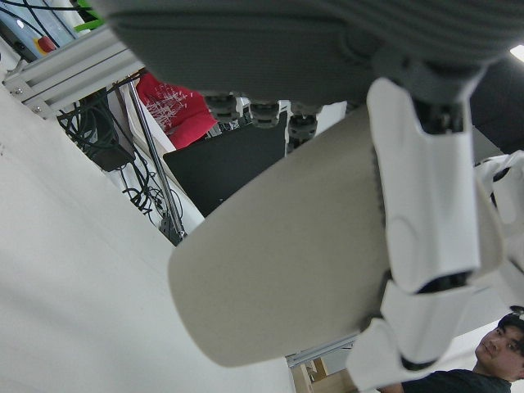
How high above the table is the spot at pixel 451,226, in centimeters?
31.2

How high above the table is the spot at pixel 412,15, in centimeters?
31.5

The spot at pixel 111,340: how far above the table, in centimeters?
0.0

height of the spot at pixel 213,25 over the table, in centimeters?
28.6

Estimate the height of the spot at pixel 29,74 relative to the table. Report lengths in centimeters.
3.4

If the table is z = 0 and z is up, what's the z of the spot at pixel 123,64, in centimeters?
14.4

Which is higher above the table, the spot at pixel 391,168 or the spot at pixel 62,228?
spot at pixel 391,168

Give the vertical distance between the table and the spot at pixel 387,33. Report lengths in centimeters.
31.2

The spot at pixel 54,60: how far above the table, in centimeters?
7.1

